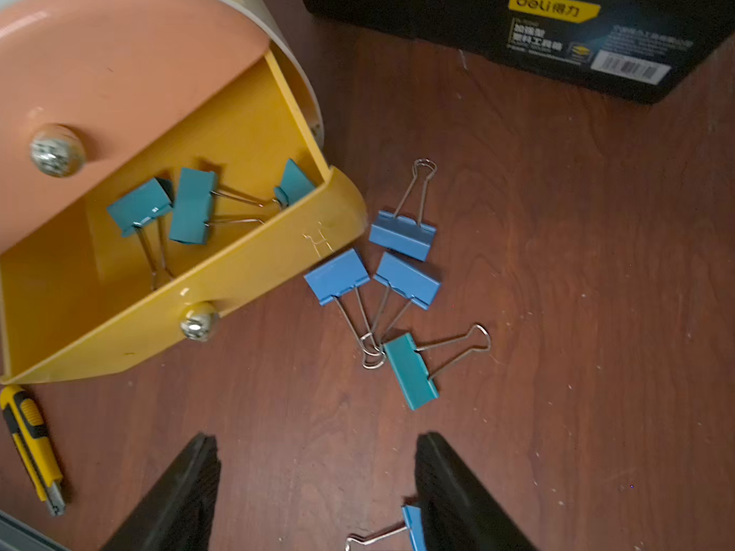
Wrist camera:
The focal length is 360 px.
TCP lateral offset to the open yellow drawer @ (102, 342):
left 12 centimeters
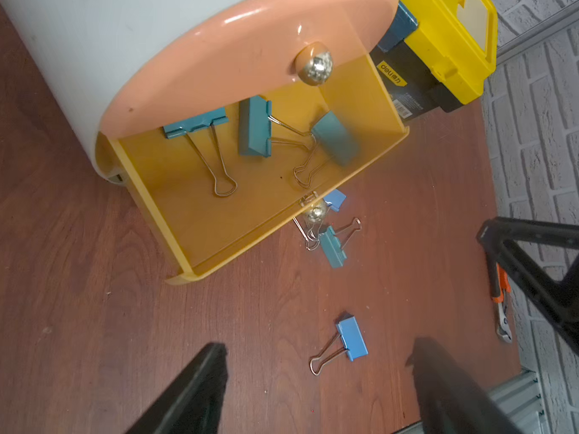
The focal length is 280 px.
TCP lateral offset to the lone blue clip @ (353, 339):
right 4 centimeters
